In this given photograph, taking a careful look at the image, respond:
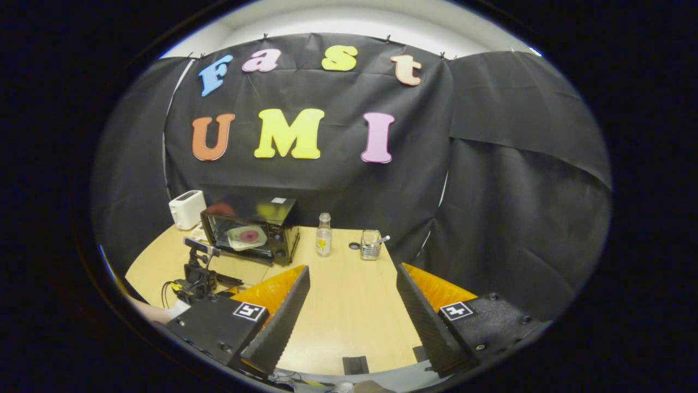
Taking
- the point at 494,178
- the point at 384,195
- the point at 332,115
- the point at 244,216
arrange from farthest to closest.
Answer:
the point at 384,195 → the point at 332,115 → the point at 494,178 → the point at 244,216

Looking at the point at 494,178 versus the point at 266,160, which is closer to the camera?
the point at 494,178

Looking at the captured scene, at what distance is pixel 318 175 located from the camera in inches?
32.03

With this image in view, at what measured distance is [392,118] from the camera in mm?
762

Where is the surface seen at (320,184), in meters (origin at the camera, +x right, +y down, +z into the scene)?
(-0.141, -0.093, 0.826)

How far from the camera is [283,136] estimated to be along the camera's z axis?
2.430 ft

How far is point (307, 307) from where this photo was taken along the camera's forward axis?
1.221ft

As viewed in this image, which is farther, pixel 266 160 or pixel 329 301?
pixel 266 160

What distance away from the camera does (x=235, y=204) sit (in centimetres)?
54.9

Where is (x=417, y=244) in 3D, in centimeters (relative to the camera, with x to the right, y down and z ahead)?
(43.3, 31.3, 100.9)

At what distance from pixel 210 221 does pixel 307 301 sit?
43.8 cm

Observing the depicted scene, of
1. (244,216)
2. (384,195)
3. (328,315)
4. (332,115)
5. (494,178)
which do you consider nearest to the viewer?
(328,315)

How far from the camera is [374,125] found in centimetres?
76.9

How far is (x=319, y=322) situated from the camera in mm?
326

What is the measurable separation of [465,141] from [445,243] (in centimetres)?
63.3

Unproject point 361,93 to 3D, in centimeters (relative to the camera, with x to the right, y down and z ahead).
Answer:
(6.1, -61.2, 71.5)

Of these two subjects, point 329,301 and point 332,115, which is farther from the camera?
point 332,115

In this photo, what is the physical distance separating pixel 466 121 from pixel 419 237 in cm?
81.9

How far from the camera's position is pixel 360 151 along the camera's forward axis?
802 mm

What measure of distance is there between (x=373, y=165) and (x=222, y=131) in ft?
2.760

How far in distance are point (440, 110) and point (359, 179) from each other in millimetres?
661

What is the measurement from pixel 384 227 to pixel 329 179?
0.423 meters

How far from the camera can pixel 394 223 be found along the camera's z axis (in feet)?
3.073
